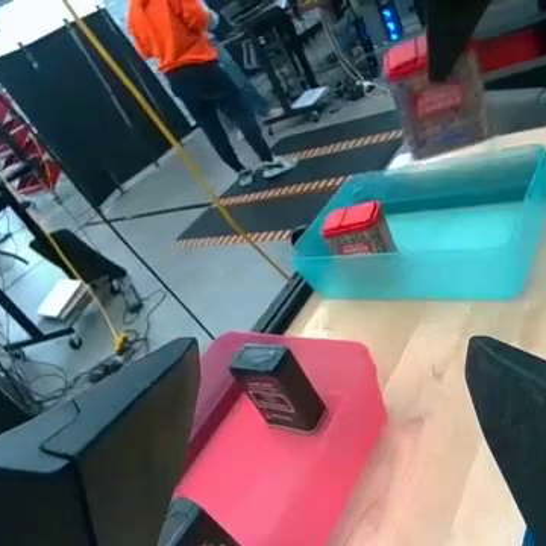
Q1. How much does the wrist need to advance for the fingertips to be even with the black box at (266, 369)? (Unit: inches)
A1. 10.2

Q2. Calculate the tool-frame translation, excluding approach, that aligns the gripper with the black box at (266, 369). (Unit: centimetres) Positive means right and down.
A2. -2.6, 15.3

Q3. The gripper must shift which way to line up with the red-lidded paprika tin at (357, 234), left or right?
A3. right

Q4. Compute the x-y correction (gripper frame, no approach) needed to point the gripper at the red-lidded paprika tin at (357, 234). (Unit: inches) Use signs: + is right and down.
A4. 2.7, 3.3

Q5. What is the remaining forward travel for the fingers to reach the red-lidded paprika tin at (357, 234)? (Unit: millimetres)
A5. 429

